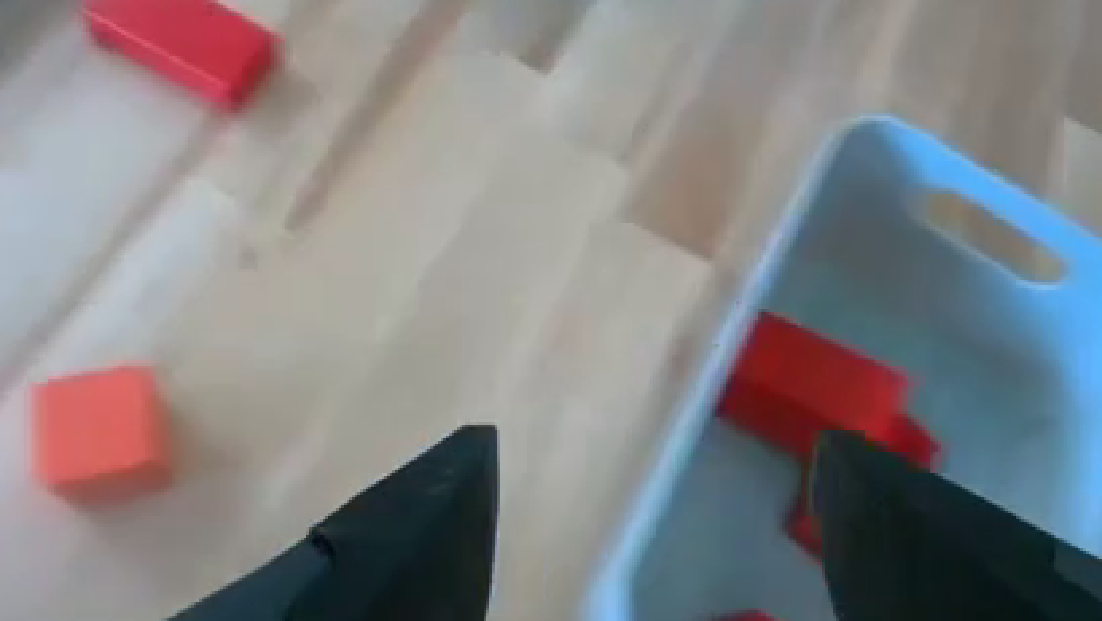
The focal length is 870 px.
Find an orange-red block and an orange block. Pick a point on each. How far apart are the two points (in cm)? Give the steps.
Orange-red block: pixel (810, 388), depth ≈ 28.5 cm
Orange block: pixel (98, 423), depth ≈ 23.6 cm
Difference across the image ≈ 20.6 cm
Depth difference = 28.5 − 23.6 = 4.9 cm
Straight-line distance = √(difference across the image² + depth difference²) = √(20.6² + 4.9²) = 21.2 cm
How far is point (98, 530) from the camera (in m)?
0.254
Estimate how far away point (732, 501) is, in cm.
30.3
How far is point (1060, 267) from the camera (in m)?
0.382
